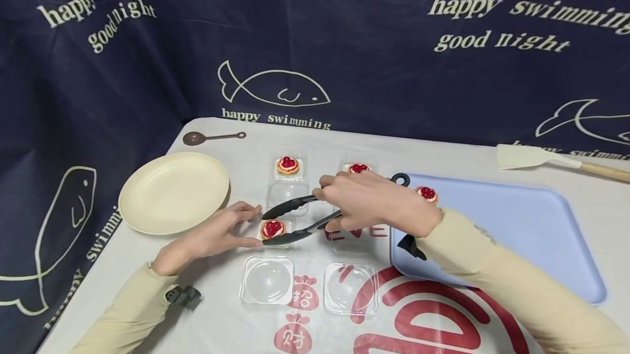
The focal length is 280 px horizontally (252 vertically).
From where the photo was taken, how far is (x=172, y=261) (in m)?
0.34

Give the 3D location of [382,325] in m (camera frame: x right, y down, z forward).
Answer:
(0.094, 0.232, 0.388)

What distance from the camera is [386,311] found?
15.75 inches

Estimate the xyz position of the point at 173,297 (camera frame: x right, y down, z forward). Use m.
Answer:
(-0.178, 0.167, 0.336)

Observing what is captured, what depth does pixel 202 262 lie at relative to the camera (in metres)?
0.44

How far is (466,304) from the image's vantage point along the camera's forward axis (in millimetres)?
406

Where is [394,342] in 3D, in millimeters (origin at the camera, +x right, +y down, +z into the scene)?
(108, 249, 376)

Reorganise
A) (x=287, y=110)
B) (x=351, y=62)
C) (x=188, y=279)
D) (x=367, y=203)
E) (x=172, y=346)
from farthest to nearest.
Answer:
(x=287, y=110) > (x=351, y=62) > (x=188, y=279) > (x=172, y=346) > (x=367, y=203)

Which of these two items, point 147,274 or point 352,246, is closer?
point 147,274

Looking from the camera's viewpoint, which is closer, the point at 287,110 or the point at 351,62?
the point at 351,62

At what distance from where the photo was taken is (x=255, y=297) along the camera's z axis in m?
0.40

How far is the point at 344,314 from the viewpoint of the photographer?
1.303 feet

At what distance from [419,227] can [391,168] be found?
0.29 meters

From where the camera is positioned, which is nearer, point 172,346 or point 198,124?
point 172,346

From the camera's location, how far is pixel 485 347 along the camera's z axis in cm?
37.7

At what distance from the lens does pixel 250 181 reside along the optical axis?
0.54 metres

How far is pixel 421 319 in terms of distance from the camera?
392mm

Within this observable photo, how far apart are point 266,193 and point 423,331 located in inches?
13.57

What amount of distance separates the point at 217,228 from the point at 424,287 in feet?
1.04

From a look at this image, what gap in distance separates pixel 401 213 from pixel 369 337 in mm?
220

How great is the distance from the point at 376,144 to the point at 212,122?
15.05 inches

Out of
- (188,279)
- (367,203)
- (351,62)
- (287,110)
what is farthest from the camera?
(287,110)

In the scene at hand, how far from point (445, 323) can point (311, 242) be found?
0.23 metres
